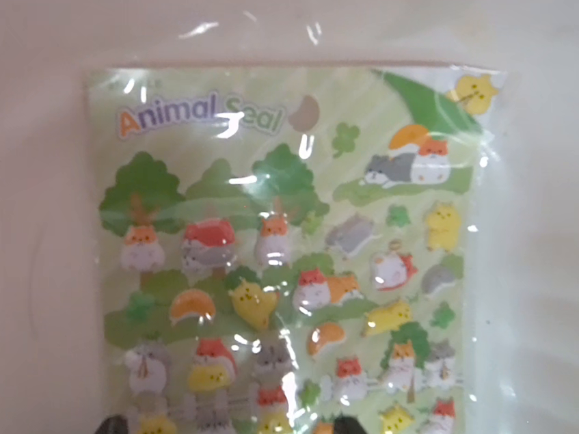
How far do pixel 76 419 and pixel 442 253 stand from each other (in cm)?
10.5

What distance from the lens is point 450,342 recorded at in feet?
0.46

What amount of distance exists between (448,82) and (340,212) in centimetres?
3.9

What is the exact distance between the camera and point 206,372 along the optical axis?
0.12 metres

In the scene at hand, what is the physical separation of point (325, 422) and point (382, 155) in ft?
0.23

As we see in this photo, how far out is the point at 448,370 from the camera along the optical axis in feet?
0.46

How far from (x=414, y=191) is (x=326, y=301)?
1.38 inches

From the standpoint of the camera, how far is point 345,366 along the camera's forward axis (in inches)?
5.21

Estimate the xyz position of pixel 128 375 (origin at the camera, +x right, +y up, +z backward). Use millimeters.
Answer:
(-42, -38, -117)

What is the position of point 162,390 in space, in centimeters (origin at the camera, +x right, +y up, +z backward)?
(-3.4, -4.2, -11.9)

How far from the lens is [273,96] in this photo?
10.5cm

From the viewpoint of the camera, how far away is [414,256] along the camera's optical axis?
0.13 m

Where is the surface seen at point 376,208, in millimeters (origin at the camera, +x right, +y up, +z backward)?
(21, 2, -122)

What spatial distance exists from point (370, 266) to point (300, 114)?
0.04 m

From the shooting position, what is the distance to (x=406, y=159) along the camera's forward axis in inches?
4.66

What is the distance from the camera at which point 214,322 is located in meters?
0.12

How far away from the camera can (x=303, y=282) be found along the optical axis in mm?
124
